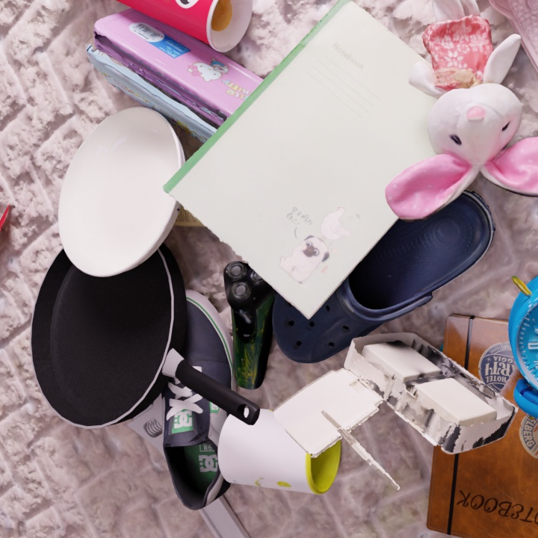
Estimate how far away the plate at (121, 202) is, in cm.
72.0
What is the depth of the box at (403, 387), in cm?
59.4
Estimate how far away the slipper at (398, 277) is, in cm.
65.3
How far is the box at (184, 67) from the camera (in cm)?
68.8
